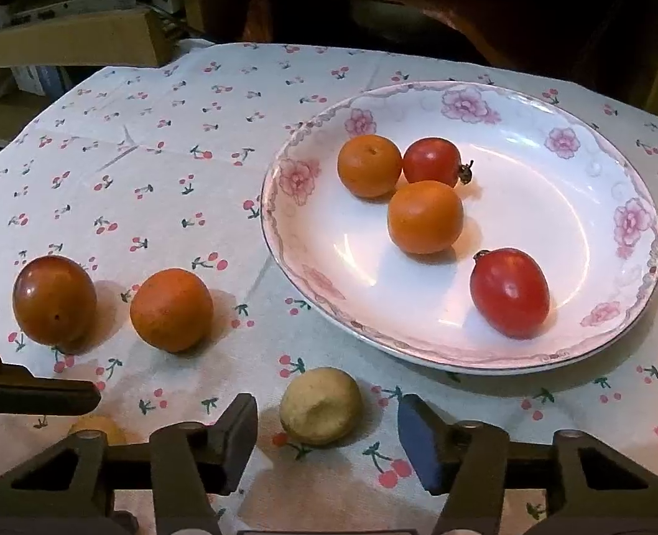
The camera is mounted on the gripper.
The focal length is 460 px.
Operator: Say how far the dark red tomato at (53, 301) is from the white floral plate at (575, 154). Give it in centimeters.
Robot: 26.8 centimeters
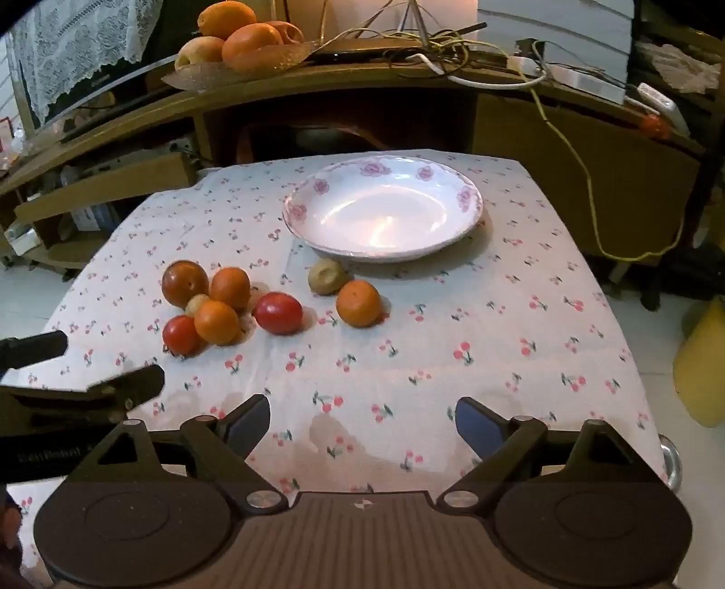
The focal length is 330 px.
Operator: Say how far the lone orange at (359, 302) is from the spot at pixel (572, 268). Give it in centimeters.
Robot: 19.5 centimeters
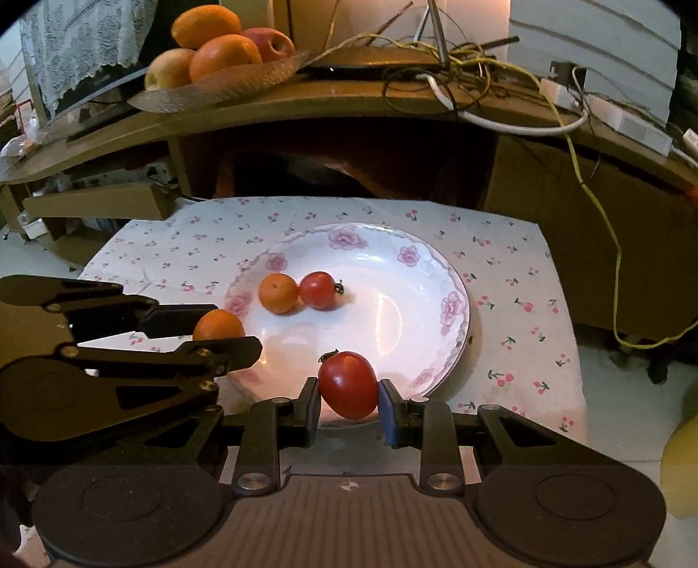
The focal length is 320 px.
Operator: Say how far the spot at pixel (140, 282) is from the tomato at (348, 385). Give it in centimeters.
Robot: 29.6 centimeters
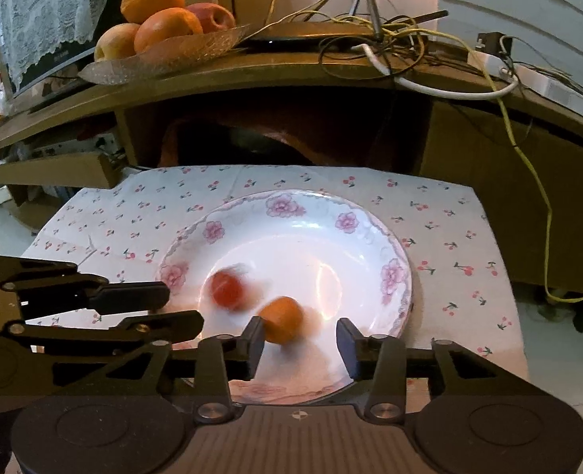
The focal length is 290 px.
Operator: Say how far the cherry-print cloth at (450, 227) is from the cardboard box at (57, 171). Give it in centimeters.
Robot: 59.9 centimeters
